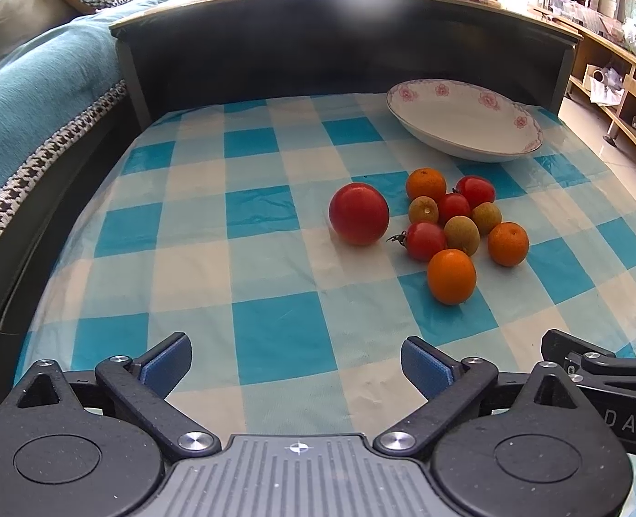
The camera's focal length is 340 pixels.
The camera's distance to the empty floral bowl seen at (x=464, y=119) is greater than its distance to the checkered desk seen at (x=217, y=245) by 118 millimetres.
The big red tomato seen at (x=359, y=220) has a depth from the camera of 227 millimetres.
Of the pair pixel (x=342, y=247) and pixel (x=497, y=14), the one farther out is pixel (x=497, y=14).
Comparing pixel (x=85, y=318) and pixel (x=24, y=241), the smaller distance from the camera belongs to pixel (x=85, y=318).
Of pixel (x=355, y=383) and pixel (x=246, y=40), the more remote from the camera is pixel (x=246, y=40).
